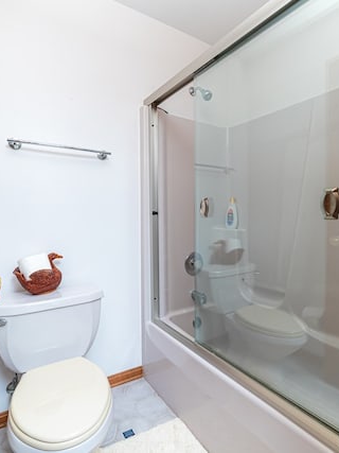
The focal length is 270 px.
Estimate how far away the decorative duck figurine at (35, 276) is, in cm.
131.7
